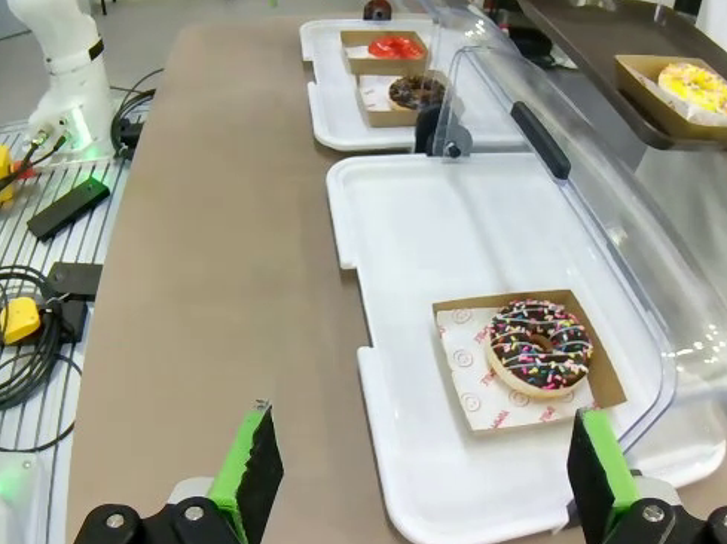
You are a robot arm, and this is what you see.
the sprinkled donut at 541,342 range from camera	43.6 centimetres
the point at 268,45 depth value	94.2 centimetres
farther object (the point at 570,336 | the point at 599,271)	The point at 599,271
the point at 373,183 depth (from camera)	62.9 centimetres
the point at 277,223 distance from viewpoint	59.3 centimetres
camera depth of the point at 623,378	44.3 centimetres
the point at 470,228 z-depth	58.5 centimetres
